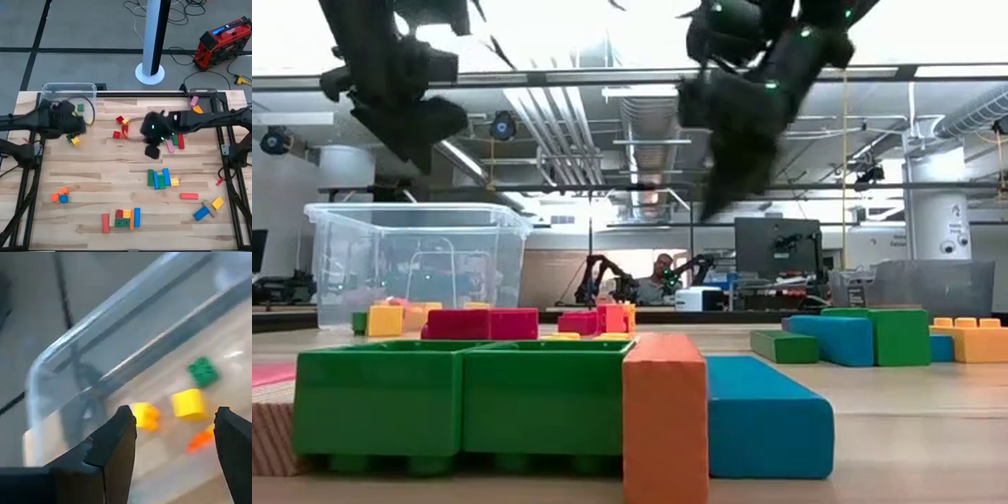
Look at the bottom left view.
1. how far to the green block at pixel x=203, y=371 from the fingertips
I need it in mm. Answer in a sentence.
It measures 210 millimetres.
